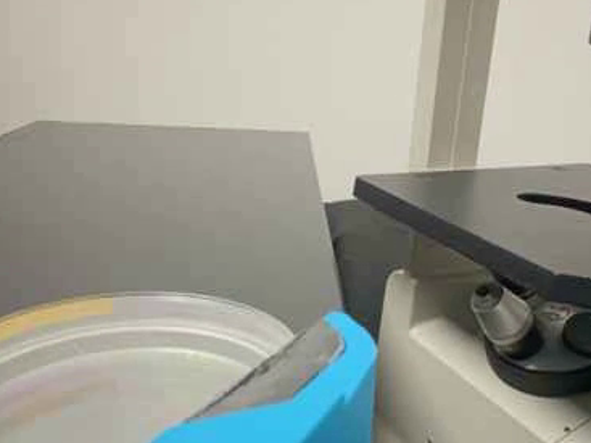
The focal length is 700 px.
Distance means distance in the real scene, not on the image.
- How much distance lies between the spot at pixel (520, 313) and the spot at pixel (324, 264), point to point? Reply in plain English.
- The real-world distance between the spot at pixel (520, 313) and the spot at pixel (324, 264) is approximately 9.6 centimeters.
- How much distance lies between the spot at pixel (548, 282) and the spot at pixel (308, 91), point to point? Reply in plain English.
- The real-world distance between the spot at pixel (548, 282) and the spot at pixel (308, 91) is approximately 88.6 centimeters.
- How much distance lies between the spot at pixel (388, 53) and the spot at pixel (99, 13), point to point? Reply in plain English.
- The real-world distance between the spot at pixel (388, 53) and the spot at pixel (99, 13) is approximately 43.0 centimeters.
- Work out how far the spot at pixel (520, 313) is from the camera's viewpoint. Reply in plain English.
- The range from the camera to the spot at pixel (520, 313) is 32.3 centimeters.
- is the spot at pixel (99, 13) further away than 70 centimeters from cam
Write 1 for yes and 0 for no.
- 1
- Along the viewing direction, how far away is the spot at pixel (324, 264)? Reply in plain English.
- The range from the camera to the spot at pixel (324, 264) is 32.1 centimeters.
